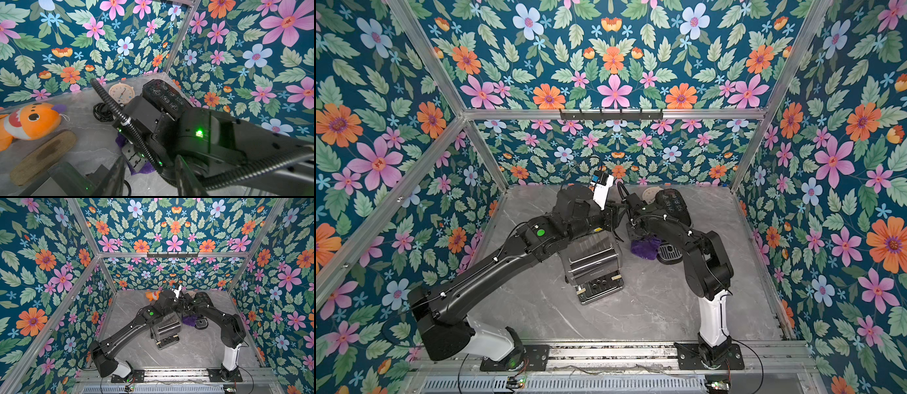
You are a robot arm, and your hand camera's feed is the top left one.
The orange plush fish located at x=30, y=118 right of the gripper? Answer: No.
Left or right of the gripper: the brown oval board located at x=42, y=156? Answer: Left.
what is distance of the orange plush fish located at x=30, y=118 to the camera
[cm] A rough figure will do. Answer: 31 centimetres.
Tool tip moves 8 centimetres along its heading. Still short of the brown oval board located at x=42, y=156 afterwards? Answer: Yes.
